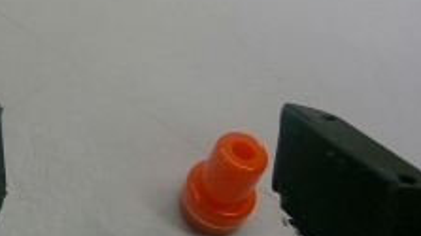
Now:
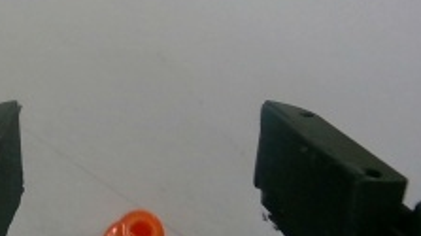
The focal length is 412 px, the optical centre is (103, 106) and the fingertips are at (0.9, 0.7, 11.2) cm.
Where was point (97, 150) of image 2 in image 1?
[173, 106]
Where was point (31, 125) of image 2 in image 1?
[103, 77]
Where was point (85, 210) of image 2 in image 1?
[162, 157]
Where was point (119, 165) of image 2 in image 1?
[197, 121]
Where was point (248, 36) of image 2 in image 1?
[323, 32]
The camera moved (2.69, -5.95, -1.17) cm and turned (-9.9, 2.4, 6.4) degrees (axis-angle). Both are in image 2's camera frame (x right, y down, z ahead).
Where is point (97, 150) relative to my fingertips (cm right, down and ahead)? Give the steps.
Same point in image 1: (173, 106)
Lens distortion: small
Without the rotation = (173, 106) rotated by (9.9, -2.4, -6.4) degrees = (152, 27)
Shift in y = 27 − 150 = -123 px
Pixels from centre = 27 − 106 = -79 px
Depth = (focal length × move down − pixels from centre × move ahead) / shift = (412 × (-5.95) − (-79) × (-1.17)) / (-123) = (-2451.4 − 92.43) / (-123) = -2543.83 / (-123) = 20.7 cm
Right of the camera = (x − centre x) × depth / focal length = (97 − 103) × 20.7 / 412 = -0.3 cm
Down from the camera = (y − centre y) × depth / focal length = (150 − 106) × 20.7 / 412 = 2.2 cm
From the fingertips = (right, down, depth) − fingertips = (-0.3, 2.2, 20.7) − (0.9, 0.7, 11.2) = (-1.2, 1.5, 9.5) cm
Would the fingertips close on that exact spot? no
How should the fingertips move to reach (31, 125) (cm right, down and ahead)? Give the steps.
Same point in image 1: (103, 77)
Lens distortion: small
Without the rotation = (103, 77) rotated by (9.9, -2.4, -6.4) degrees = (78, 5)
Shift in y = 5 − 125 = -120 px
Pixels from centre = 5 − 106 = -101 px
Depth = (focal length × move down − pixels from centre × move ahead) / shift = (412 × (-5.95) − (-101) × (-1.17)) / (-120) = (-2451.4 − 118.17) / (-120) = -2569.57 / (-120) = 21.4 cm
Right of the camera = (x − centre x) × depth / focal length = (31 − 103) × 21.4 / 412 = -3.7 cm
Down from the camera = (y − centre y) × depth / focal length = (125 − 106) × 21.4 / 412 = 1.0 cm
From the fingertips = (right, down, depth) − fingertips = (-3.7, 1.0, 21.4) − (0.9, 0.7, 11.2) = (-4.6, 0.3, 10.2) cm
Would the fingertips close on that exact spot? no
